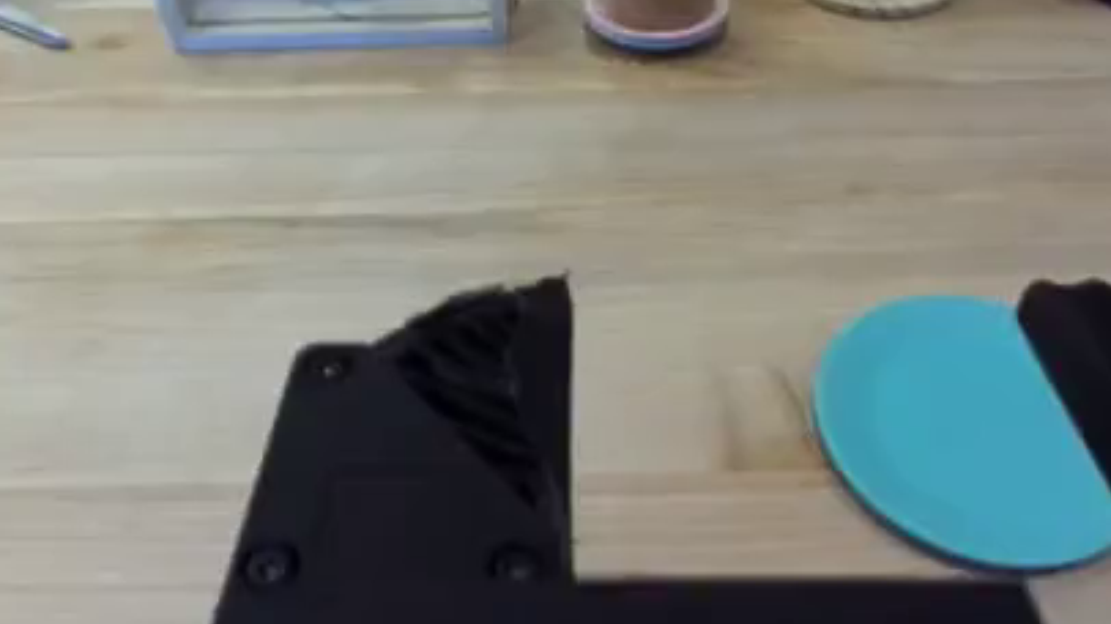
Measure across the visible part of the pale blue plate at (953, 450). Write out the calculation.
Physical span: about 10.9 cm
Opposite edges: (879, 307), (1021, 569)
Apparent span = sqrt((1021 - 879)^2 + (569 - 307)^2) = 298 px
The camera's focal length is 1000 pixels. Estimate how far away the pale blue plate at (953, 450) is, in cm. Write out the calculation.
Distance = focal length * physical span / apparent span = 1000 * 10.9 / 298 = 36.6 cm
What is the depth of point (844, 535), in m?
0.33
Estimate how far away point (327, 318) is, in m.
0.40
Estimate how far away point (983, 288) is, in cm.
40.9
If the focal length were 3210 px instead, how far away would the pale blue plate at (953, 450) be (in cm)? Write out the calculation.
Distance = focal length * physical span / apparent span = 3210 * 10.9 / 298 = 117.4 cm
